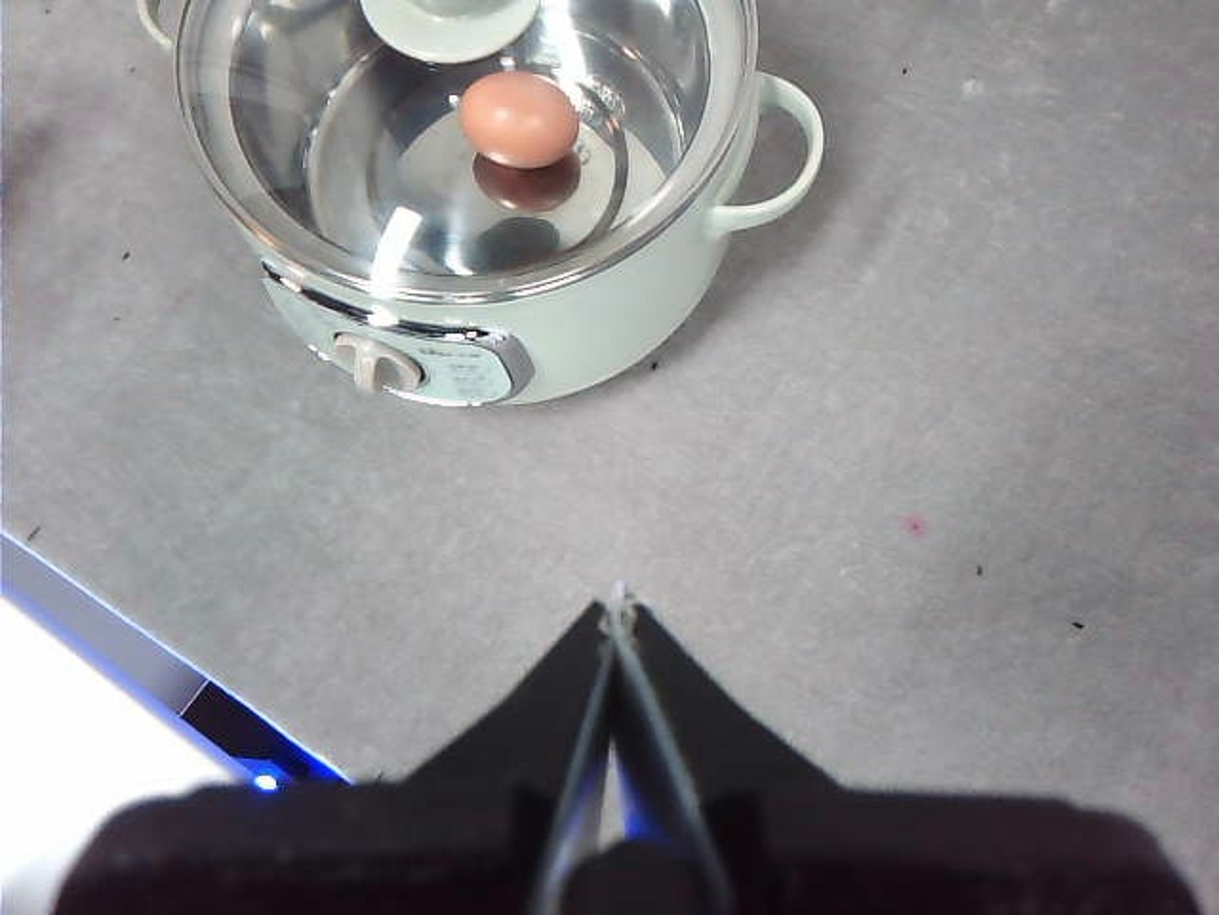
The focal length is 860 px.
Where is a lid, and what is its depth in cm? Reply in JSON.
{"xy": [332, 143], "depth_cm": 43.4}
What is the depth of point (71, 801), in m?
0.407
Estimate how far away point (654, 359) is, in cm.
46.3
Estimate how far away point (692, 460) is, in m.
0.448
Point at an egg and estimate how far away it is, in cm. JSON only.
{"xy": [519, 119], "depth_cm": 37.0}
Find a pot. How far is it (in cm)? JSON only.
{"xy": [450, 277], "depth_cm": 33.1}
